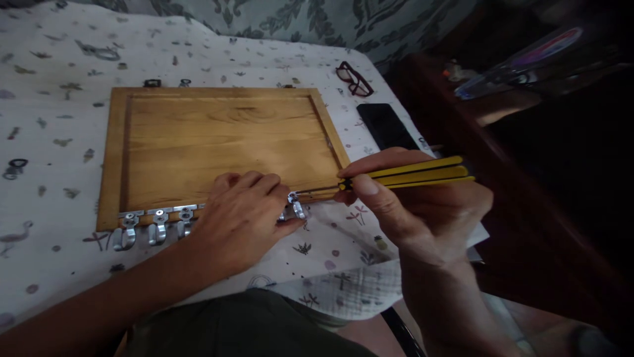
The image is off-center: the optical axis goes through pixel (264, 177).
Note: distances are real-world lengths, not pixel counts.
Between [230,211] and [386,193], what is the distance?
0.118m

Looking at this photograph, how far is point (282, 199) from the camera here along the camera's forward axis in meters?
0.144

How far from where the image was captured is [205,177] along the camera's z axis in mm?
217

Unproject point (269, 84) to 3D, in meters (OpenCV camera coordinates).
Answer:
(0.010, -0.247, 0.313)

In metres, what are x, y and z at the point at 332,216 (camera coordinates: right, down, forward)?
(0.100, 0.075, 0.229)

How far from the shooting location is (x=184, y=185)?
8.27 inches

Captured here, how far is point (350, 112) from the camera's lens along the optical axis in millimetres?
322

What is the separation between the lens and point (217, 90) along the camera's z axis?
269 mm

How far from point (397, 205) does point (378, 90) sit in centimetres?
45.5

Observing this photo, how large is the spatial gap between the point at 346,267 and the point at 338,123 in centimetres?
31.8

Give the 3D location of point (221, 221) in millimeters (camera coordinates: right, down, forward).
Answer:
(-36, 48, 132)

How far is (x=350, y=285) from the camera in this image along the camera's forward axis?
31.5 cm

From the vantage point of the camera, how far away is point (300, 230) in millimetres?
216

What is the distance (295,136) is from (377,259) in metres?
0.268

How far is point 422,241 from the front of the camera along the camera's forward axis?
0.105 meters

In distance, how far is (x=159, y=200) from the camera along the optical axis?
20.1 cm

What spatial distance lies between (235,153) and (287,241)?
0.181m

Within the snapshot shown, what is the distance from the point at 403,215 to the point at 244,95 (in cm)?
31.2
